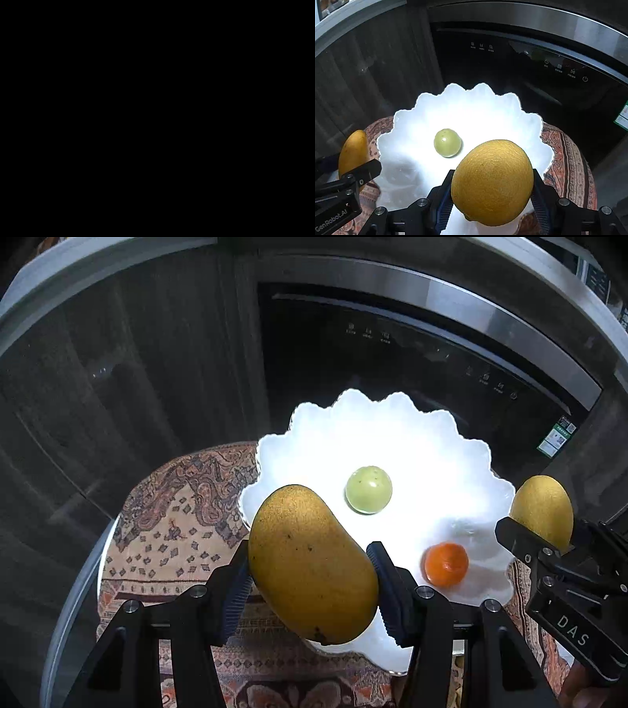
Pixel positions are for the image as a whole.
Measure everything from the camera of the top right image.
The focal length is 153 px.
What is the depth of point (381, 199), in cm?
16.6
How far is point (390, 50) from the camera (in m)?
0.338
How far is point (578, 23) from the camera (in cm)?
17.4
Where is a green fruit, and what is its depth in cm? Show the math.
Location: (448, 142)
Endpoints: (438, 131), (457, 155)
Size in pixels = √((457 - 438)² + (155 - 131)²) = 31 px
Actual size ≈ 5.1 cm
Distance = focal length × actual size / size in pixels = 153 × 5.1 / 31 = 25.2 cm
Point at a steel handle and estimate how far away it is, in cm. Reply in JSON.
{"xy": [540, 20], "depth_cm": 21.1}
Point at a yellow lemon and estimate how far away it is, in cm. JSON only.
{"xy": [492, 181], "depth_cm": 8.0}
